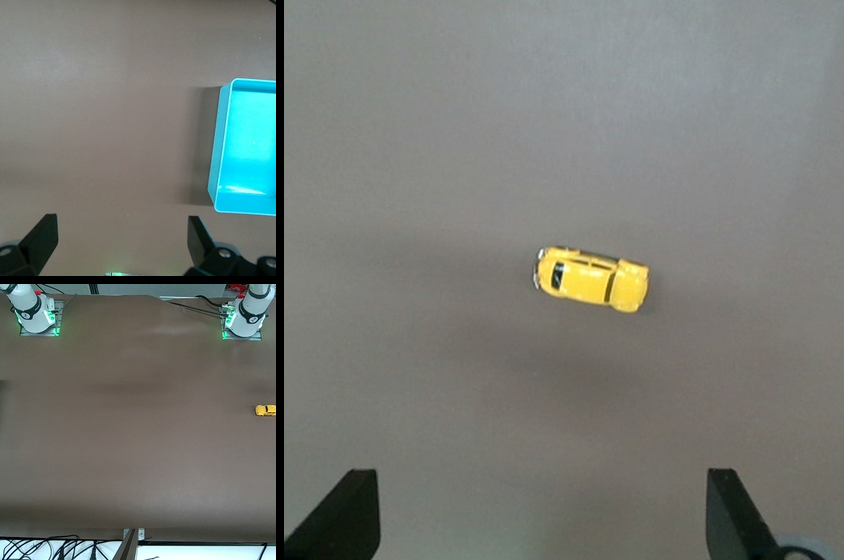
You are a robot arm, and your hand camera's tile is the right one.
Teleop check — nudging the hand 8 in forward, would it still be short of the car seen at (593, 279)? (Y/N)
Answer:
Y.
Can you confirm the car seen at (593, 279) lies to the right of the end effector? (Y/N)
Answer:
Y.
